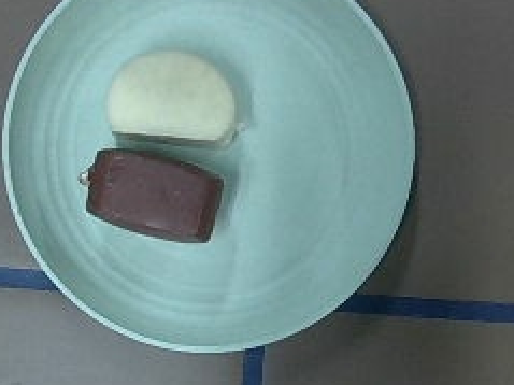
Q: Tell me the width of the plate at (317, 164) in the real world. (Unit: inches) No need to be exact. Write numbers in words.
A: Eight inches
